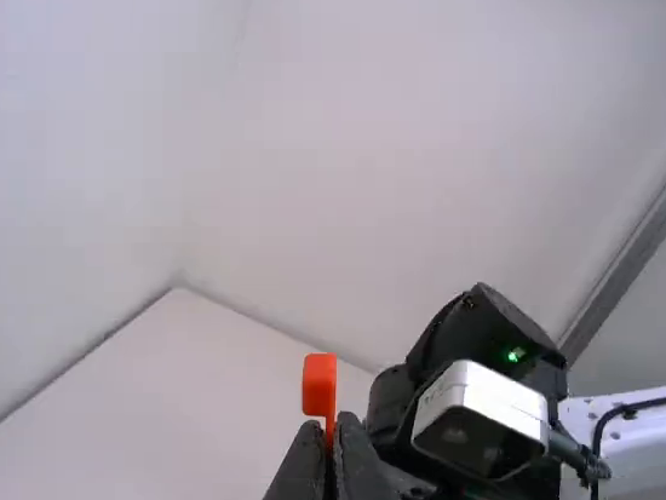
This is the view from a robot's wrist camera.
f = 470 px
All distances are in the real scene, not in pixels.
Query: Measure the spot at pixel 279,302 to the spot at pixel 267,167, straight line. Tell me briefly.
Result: Looks like 0.29 m.
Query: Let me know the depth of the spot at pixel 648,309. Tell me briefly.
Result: Maybe 0.90 m.
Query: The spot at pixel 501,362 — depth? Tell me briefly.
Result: Roughly 0.27 m from the viewpoint.
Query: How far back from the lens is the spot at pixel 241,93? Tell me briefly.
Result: 0.91 m.
